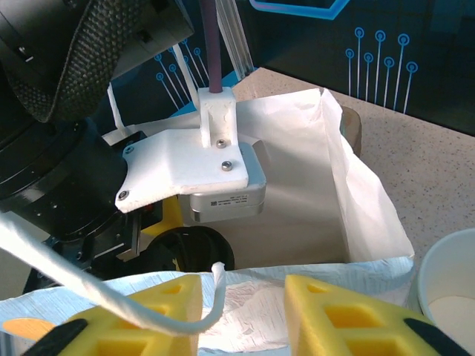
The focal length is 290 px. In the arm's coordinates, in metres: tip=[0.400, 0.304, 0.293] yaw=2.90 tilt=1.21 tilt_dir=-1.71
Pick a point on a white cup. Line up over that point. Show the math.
White cup: pixel (453, 289)
Where the gripper would land: (269, 326)
Offset right in the picture ≈ 0.121 m
Offset up in the picture ≈ 0.051 m
Picture right, in the arm's axes = (cos(yaw), sin(yaw)) = (cos(2.90), sin(2.90)) = (-0.971, 0.239)
Picture up, in the arm's axes = (-sin(yaw), cos(yaw)) = (-0.239, -0.971)
Move = offset right · picture right + offset up · picture up = 0.121 · (-0.971, 0.239) + 0.051 · (-0.239, -0.971) = (-0.130, -0.021) m
New position = tip + move = (0.400, 0.304) + (-0.130, -0.021) = (0.270, 0.283) m
Distance to move = √((-0.130)² + (-0.021)²) = 0.132 m
Lined up to begin with (within 0.02 m)? 0.132 ≥ 0.02, so no
